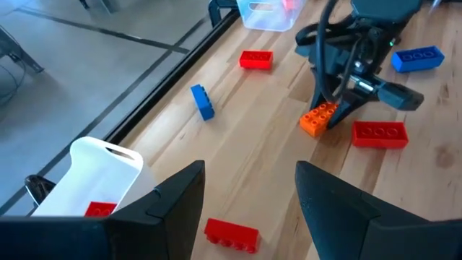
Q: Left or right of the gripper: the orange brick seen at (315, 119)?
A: right
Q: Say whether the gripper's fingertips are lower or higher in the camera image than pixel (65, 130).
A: In the camera image, the gripper's fingertips appear lower than pixel (65, 130).
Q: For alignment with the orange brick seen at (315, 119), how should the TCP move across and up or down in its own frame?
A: Aligning the claw with the orange brick seen at (315, 119) in the tool frame takes 116 mm right and 49 mm down.
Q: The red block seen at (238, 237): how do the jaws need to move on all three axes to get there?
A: You'd move 4 mm left, 157 mm down and 122 mm forward.
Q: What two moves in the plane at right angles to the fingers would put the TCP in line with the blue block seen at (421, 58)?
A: Adjust 306 mm right and 38 mm up.
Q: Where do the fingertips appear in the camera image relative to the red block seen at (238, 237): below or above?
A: The fingertips appear above the red block seen at (238, 237) in the camera image.
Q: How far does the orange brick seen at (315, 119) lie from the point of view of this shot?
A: Maybe 359 mm.
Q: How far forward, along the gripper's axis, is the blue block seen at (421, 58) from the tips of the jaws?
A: Something like 313 mm.
